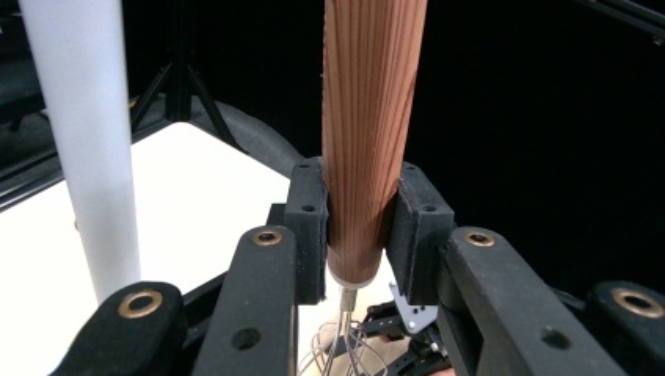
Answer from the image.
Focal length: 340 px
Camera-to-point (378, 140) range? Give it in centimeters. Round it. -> about 8 cm
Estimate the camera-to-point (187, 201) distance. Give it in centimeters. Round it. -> about 50 cm
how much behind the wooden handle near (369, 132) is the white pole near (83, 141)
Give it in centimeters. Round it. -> about 2 cm
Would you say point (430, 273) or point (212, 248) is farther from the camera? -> point (212, 248)
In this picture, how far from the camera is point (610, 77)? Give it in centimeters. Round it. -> about 80 cm
